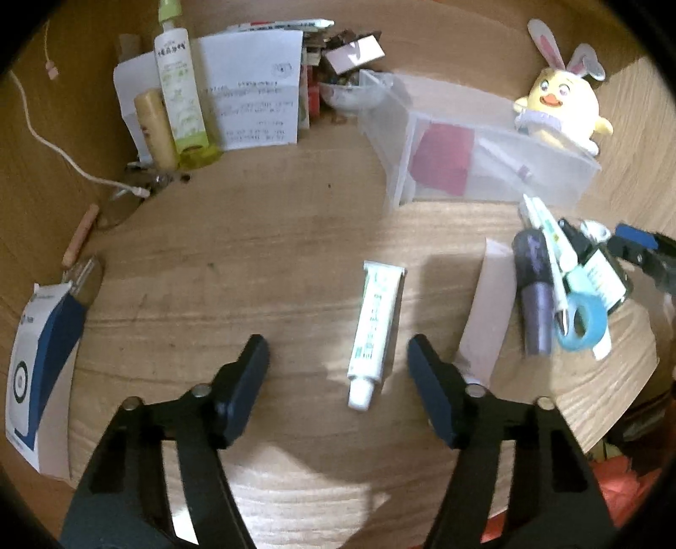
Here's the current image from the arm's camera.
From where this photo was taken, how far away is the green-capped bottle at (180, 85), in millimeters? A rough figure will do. 160 mm
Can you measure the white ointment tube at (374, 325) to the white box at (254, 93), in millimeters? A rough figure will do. 250 mm
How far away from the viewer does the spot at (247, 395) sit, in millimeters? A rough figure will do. 83 mm
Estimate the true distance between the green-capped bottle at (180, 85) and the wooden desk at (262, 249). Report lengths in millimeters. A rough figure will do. 187 mm
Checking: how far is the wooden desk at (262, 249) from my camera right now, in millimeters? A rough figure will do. 167 mm
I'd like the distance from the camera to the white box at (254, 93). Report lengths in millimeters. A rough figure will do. 210 mm
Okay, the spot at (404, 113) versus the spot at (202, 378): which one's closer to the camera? The spot at (202, 378)
